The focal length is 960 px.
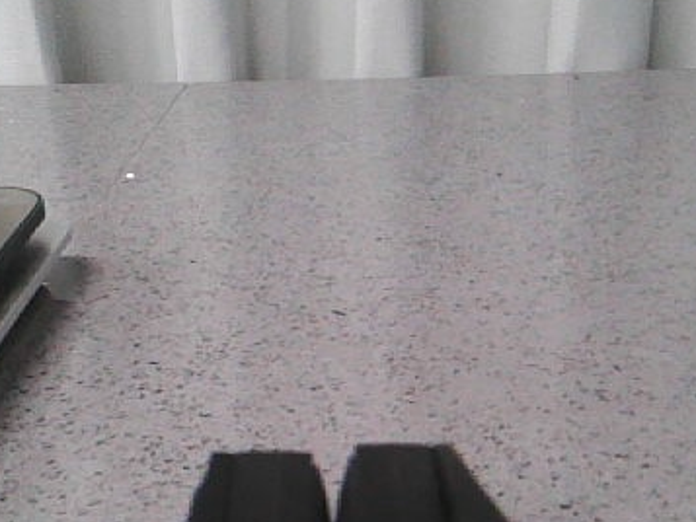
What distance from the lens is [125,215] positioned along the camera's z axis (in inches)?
18.06

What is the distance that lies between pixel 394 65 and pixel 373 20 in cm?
3.5

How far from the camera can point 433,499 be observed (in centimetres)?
9.9

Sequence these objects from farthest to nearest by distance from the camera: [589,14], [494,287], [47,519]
[589,14], [494,287], [47,519]

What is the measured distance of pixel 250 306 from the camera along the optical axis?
366 millimetres

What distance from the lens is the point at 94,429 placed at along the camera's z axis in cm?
29.3

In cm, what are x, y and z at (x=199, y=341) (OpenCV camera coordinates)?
(-5.3, 2.9, 34.3)

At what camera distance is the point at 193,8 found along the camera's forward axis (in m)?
0.681

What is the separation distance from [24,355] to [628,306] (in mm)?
220

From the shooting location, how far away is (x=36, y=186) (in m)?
0.500

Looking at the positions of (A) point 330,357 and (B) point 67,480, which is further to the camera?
(A) point 330,357

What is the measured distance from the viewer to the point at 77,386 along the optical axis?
31.7 centimetres

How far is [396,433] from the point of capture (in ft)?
0.949

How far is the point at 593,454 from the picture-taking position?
0.910 feet

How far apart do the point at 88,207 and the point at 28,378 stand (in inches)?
6.39

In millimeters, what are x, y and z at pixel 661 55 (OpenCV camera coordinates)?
(227, -149, 710)

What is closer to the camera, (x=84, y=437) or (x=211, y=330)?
(x=84, y=437)

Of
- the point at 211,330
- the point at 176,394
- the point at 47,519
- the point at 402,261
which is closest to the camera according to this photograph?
the point at 47,519

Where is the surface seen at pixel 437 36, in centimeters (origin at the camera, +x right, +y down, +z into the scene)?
(6.6, -16.5, 70.9)

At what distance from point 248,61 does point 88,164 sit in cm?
22.2

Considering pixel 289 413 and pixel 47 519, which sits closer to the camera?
pixel 47 519

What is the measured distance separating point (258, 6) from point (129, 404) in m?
0.462

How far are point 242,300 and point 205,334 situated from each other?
28mm
